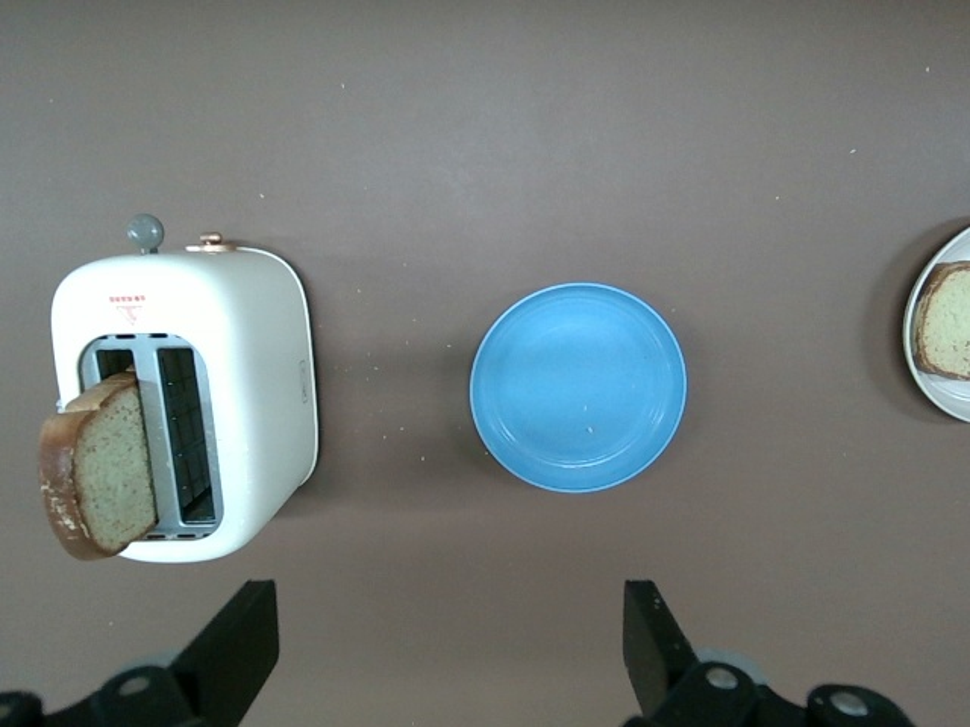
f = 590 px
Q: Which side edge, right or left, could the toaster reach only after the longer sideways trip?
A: right
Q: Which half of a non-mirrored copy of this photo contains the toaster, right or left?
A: left
